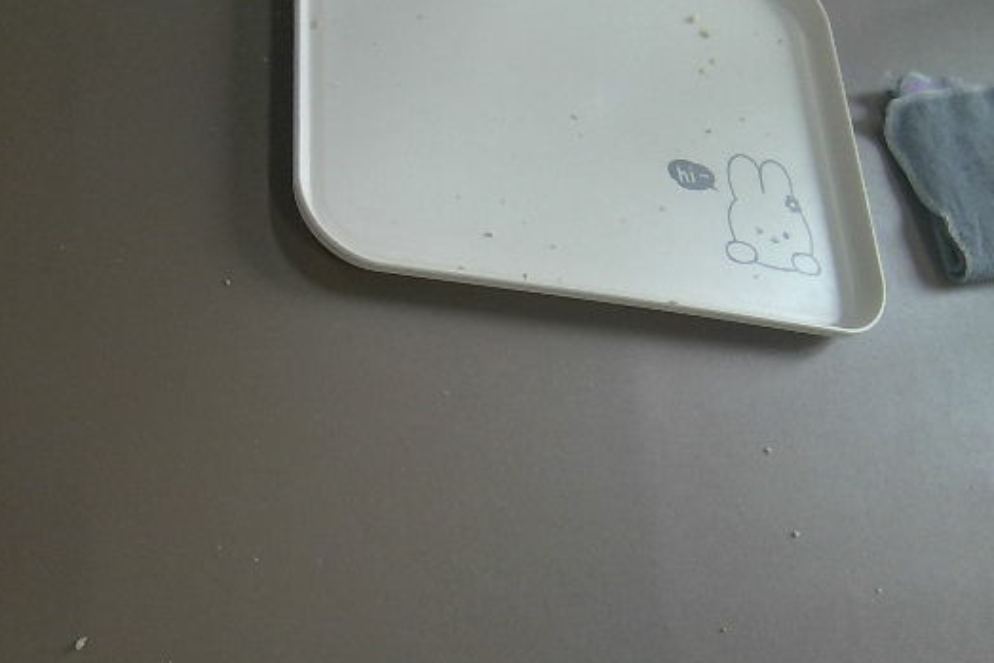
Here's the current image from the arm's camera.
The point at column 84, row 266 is 0 mm above the work surface.
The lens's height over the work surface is 299 mm.
